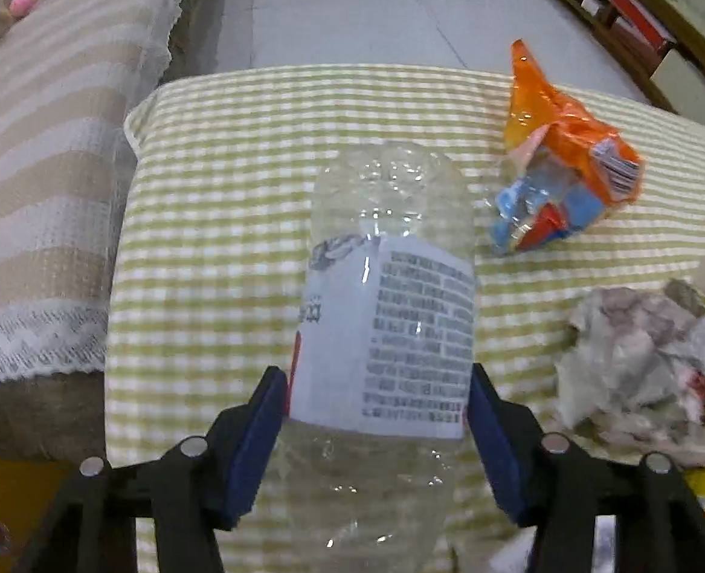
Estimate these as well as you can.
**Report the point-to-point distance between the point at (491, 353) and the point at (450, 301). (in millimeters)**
Somewhere around 59 millimetres.

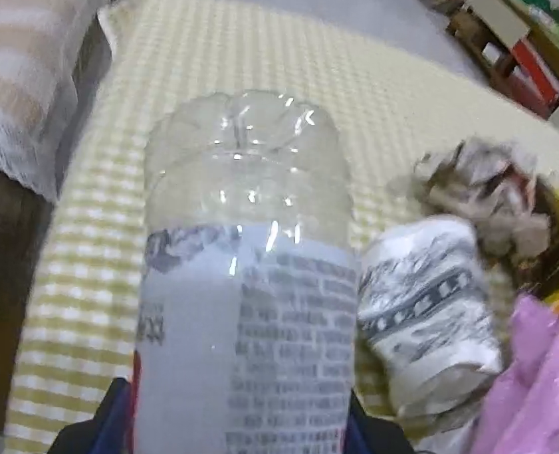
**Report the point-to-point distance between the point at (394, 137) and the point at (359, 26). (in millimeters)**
Somewhere around 1466 millimetres.

